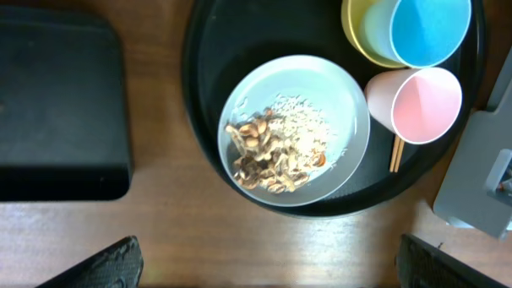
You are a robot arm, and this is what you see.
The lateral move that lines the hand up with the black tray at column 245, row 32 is 2.8cm to the left.
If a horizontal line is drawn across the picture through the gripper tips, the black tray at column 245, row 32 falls above it.
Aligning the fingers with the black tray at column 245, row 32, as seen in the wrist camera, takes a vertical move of 5.9cm up.
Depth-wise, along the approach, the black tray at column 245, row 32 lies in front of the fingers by 25.4cm.
